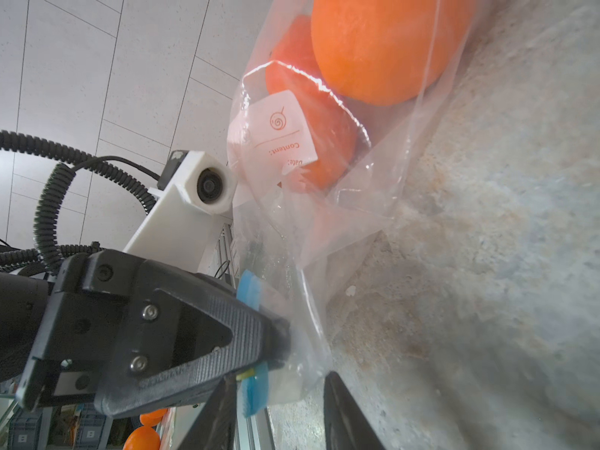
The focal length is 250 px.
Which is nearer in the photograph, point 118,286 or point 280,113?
point 118,286

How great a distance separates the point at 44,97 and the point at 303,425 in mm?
659

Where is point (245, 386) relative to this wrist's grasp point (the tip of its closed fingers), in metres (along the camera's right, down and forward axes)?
(-0.016, 0.007, 0.006)

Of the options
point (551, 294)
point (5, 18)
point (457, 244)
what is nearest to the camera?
point (551, 294)

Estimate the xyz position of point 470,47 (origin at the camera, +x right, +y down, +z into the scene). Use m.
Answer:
(0.087, -0.085, 0.139)

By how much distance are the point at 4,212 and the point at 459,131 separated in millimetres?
781

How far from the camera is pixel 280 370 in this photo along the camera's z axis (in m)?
0.101

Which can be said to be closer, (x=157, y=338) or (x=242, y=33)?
(x=157, y=338)

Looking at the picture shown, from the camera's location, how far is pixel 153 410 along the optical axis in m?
0.114

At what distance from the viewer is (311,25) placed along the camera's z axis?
0.138 m

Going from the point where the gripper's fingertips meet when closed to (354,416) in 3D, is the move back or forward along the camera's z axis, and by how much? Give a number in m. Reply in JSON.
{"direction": "back", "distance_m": 0.023}

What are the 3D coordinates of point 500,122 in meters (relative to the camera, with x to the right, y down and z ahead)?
(0.084, -0.040, 0.114)

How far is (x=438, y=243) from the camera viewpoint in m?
0.122

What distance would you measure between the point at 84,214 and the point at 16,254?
0.466m

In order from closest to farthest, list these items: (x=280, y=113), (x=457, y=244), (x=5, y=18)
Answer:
(x=457, y=244) → (x=280, y=113) → (x=5, y=18)

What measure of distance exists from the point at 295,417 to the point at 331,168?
0.163 m

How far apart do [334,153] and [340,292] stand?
8.5 cm

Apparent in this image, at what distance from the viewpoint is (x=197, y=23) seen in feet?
1.580

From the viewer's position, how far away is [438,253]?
12.0cm

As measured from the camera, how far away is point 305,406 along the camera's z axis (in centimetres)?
16.9

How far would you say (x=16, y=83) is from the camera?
0.429m

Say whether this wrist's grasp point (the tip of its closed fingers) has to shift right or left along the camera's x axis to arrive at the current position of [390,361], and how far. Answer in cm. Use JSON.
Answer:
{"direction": "right", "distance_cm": 5.0}

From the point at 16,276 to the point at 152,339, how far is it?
119mm

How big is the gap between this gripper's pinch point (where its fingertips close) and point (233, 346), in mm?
24

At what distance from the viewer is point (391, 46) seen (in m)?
0.126

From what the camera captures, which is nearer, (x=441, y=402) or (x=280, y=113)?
(x=441, y=402)

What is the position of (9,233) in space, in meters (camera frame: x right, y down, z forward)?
(-0.627, 0.016, 0.497)
